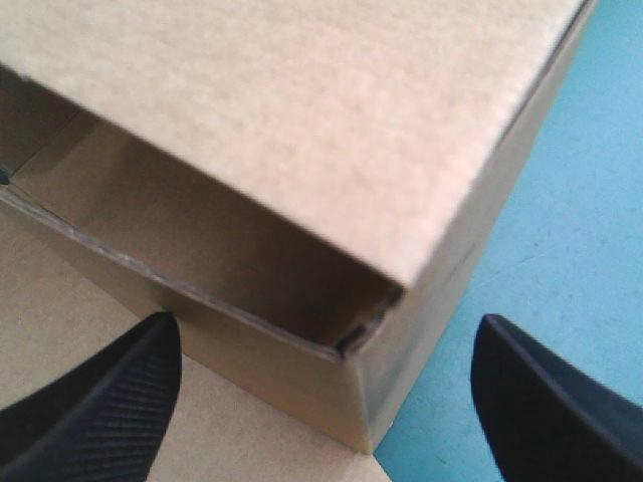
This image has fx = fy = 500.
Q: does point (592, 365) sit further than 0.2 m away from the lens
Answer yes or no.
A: Yes.
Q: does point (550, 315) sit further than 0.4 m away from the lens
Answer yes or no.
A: No.
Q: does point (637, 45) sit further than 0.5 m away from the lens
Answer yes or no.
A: No.
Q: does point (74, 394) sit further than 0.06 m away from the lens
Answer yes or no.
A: Yes.
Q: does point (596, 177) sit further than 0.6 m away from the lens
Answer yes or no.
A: No.
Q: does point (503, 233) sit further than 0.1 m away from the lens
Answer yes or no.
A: Yes.
